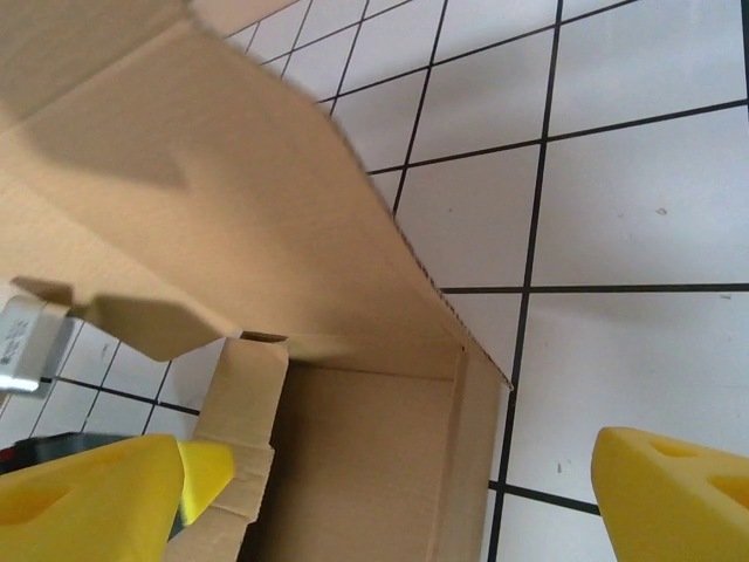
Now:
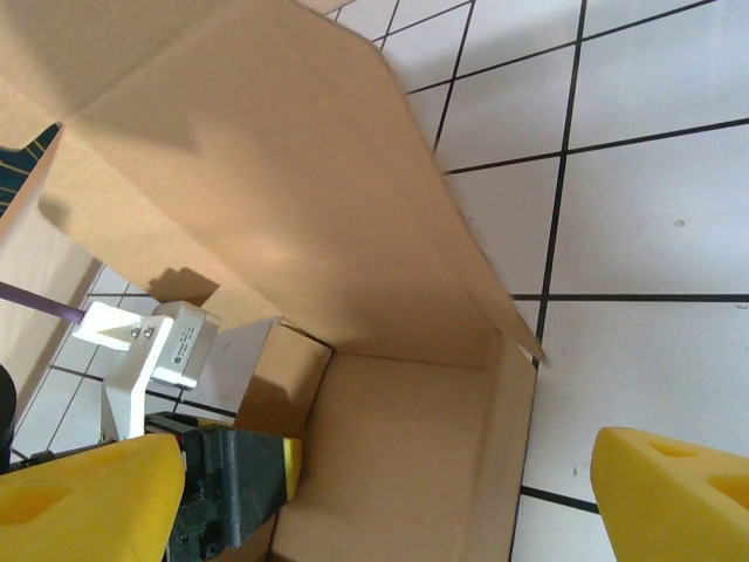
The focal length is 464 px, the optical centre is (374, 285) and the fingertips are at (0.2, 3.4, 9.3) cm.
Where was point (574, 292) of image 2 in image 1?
[555, 283]
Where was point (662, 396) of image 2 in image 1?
[646, 390]
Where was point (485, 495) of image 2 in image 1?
[455, 496]
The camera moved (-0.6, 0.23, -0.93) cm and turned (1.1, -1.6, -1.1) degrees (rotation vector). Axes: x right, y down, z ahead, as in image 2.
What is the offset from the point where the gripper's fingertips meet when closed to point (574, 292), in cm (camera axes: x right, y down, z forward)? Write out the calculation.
In image 1: (555, 283)
Lens distortion: small
Corrected for the turn = (555, 283) rotated by (-1.1, 1.6, 1.1) degrees = (570, 296)
Disparity in x = 570 − 574 = -4 px, too small to triangulate
Estimated depth ≈ 24.6 cm
Right of the camera = (x − centre x) × depth ÷ focal length = (574 − 374) × 24.6 ÷ 464 = 10.6 cm
Down from the camera = (y − centre y) × depth ÷ focal length = (292 − 285) × 24.6 ÷ 464 = 0.4 cm
Offset = (right, down, depth) − fingertips = (10.6, 0.4, 24.6) − (0.2, 3.4, 9.3) = (10.4, -3.0, 15.3) cm
Would closing now pinch that exact spot? no
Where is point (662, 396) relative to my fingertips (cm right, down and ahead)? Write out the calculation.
In image 1: (646, 390)
Lens distortion: small
Corrected for the turn = (646, 390) rotated by (-1.1, 1.6, 1.1) degrees = (663, 407)
Disparity in y = 407 − 396 = 11 px
Pixels from centre = 407 − 285 = 122 px
Depth = (focal length × move down − pixels from centre × move ahead) ÷ disparity = (464 × 0.23 − 122 × (-0.93)) ÷ 11 = (106.72 − (-113.46)) ÷ 11 = 220.18 ÷ 11 = 20.0 cm
Right of the camera ≈ 12.6 cm
Down from the camera ≈ 4.8 cm
Offset = (right, down, depth) − fingertips = (12.6, 4.8, 20.0) − (0.2, 3.4, 9.3) = (12.4, 1.4, 10.7) cm
Would closing now pinch that exact spot? no
